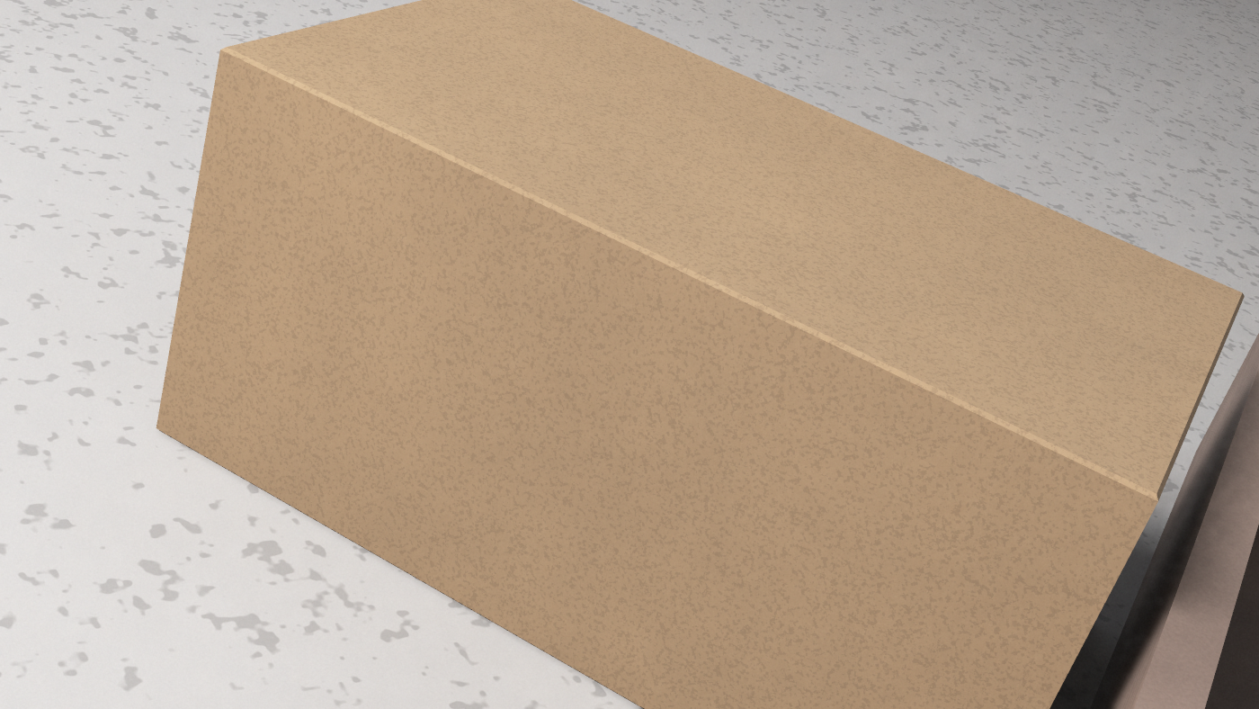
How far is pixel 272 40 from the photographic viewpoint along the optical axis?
0.351 m

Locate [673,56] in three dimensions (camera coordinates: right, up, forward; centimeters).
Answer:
(1.1, 7.7, 42.1)

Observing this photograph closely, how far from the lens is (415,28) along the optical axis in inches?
15.10

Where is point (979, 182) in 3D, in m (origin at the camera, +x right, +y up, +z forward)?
(0.087, 0.043, 0.402)

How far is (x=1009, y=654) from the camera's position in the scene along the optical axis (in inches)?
11.94

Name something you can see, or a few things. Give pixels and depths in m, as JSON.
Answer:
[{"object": "box", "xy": [674, 362], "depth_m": 0.315}]

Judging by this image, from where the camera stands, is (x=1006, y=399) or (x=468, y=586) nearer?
(x=1006, y=399)

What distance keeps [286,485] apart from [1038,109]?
0.581m

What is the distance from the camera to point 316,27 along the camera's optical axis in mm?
365

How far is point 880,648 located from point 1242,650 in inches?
6.43

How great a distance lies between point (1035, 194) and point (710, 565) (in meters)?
0.445

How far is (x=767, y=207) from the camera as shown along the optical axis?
34.7cm

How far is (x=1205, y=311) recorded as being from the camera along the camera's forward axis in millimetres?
367

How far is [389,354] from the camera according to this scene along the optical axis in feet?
1.135

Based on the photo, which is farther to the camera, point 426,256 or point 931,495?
point 426,256

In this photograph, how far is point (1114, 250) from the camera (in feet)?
1.266

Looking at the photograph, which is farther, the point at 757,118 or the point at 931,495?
the point at 757,118

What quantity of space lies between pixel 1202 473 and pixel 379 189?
0.748 feet
